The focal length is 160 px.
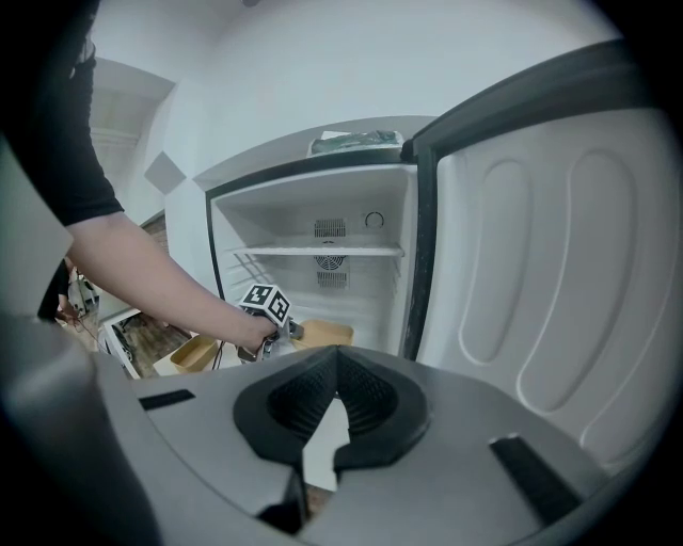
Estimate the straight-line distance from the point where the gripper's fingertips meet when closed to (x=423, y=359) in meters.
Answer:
0.107

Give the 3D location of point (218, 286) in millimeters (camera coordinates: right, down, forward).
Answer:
(-282, 38, 317)

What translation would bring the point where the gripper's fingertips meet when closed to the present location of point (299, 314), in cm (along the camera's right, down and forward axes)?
(-13.9, 10.0, 43.3)

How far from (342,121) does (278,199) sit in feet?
1.138

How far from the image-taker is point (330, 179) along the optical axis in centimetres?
21.6

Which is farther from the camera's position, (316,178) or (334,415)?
(334,415)

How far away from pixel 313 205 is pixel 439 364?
1.417 ft

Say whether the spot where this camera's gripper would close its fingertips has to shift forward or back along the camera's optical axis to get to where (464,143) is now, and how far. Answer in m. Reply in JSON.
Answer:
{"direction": "back", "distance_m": 0.025}

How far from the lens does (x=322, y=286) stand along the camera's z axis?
0.485m

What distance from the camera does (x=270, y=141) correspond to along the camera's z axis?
18.20 inches

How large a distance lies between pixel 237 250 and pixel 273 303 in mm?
160

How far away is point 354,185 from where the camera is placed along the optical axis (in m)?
0.236

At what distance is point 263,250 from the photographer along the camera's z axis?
0.311 m

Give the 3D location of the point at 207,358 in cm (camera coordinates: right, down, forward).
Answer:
(-44.2, 29.4, 40.1)

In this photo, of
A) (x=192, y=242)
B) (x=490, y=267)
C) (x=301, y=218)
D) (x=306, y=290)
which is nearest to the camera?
(x=490, y=267)

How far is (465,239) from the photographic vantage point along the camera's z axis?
0.339 ft

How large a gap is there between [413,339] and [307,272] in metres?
0.377

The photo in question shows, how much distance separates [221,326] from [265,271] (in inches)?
9.04

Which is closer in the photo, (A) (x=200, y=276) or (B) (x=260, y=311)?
(B) (x=260, y=311)

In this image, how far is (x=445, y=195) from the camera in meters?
0.104

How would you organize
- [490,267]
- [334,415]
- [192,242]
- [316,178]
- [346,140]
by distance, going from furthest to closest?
[192,242], [334,415], [346,140], [316,178], [490,267]

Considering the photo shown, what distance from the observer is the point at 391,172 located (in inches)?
7.21

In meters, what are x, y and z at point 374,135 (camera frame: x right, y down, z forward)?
(0.056, -0.231, 0.228)

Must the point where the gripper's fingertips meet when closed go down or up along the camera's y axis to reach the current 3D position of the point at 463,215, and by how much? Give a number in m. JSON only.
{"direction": "up", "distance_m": 0.094}

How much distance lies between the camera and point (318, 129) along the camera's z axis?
0.426 metres

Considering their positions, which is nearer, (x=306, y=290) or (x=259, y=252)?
(x=259, y=252)

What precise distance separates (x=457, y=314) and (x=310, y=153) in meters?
0.325
